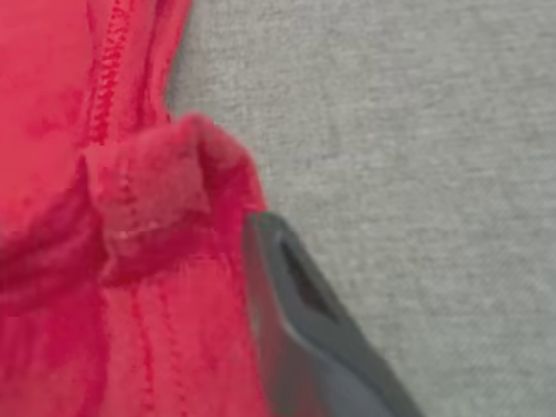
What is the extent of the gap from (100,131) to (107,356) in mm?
50

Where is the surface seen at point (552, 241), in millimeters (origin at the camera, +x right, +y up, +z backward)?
(47, -6, -125)

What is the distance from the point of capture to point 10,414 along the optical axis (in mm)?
111

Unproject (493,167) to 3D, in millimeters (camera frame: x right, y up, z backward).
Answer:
(40, 8, -134)

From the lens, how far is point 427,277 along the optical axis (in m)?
0.12

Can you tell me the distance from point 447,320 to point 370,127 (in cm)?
4.4

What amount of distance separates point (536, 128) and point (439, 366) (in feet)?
0.18

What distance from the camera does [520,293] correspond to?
12.0cm

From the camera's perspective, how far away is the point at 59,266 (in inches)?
4.86

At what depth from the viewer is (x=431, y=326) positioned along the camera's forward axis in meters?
0.12

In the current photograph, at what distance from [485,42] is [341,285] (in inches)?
2.66

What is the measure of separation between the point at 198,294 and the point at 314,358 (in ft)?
0.14

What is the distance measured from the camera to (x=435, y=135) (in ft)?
0.46

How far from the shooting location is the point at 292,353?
8.5cm

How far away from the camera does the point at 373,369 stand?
0.263ft

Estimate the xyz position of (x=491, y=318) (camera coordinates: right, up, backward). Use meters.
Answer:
(0.035, -0.018, -0.117)

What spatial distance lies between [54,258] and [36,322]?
0.01 metres

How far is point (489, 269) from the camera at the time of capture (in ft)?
0.40
